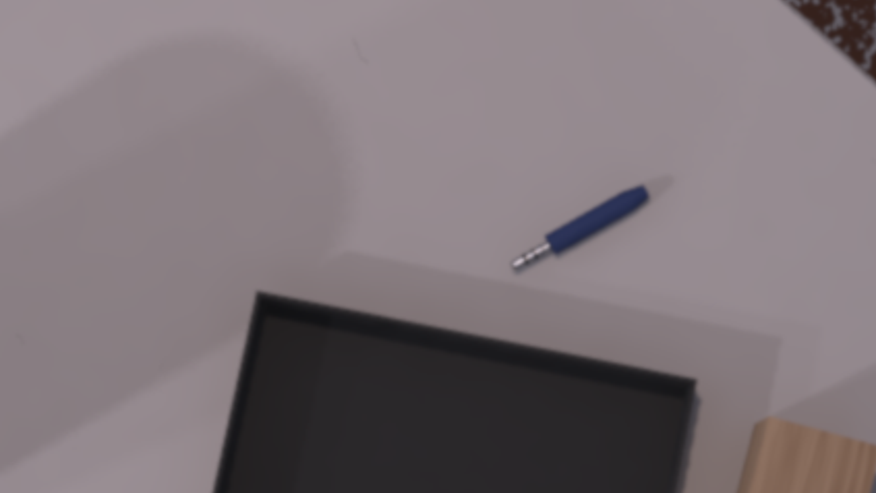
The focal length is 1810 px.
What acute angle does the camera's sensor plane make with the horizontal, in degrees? around 10°
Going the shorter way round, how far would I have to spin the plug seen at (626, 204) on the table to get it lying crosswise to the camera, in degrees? around 29°
